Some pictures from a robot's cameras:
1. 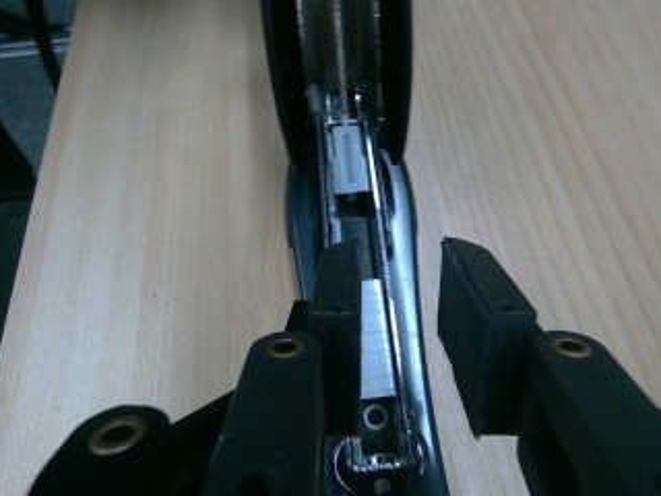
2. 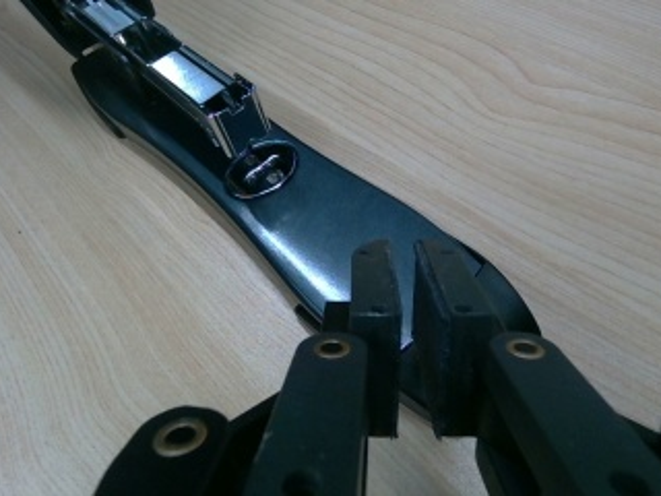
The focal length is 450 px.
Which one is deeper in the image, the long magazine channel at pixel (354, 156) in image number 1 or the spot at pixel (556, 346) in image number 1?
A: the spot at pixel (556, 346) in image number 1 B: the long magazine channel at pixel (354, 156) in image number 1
B
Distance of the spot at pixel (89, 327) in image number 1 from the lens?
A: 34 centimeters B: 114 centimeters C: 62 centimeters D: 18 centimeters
D
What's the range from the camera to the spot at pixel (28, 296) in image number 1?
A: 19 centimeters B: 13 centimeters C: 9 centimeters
A
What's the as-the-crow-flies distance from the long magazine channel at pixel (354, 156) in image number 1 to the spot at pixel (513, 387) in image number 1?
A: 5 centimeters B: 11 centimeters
B
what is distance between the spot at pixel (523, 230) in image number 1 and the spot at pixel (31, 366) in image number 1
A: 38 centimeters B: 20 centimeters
B
